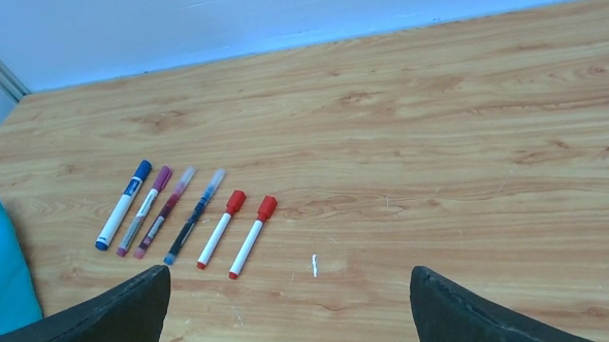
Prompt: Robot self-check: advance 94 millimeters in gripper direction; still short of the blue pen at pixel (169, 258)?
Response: yes

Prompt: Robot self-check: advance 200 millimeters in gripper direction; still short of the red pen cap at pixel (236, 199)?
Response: yes

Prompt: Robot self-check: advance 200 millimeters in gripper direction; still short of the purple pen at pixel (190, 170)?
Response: yes

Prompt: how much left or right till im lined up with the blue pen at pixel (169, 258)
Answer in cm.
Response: left by 13.2 centimeters

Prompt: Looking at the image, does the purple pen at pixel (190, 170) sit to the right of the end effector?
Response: no

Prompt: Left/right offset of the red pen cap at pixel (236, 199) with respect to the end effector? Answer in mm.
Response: left by 59 millimeters

